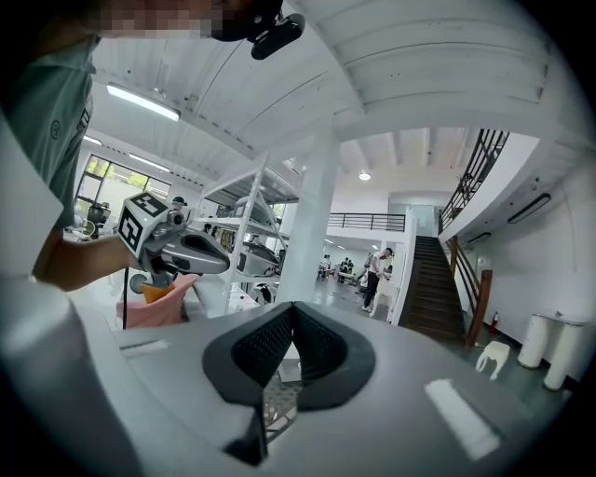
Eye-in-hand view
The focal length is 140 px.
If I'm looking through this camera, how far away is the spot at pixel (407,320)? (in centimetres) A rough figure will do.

Approx. 196 centimetres.

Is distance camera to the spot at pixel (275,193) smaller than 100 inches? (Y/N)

Y.

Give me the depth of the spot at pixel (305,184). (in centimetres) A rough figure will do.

Approx. 130 centimetres.

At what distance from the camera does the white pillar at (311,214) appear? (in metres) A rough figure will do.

Approx. 1.18 metres.

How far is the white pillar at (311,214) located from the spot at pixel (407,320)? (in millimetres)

Approx. 2703 millimetres.

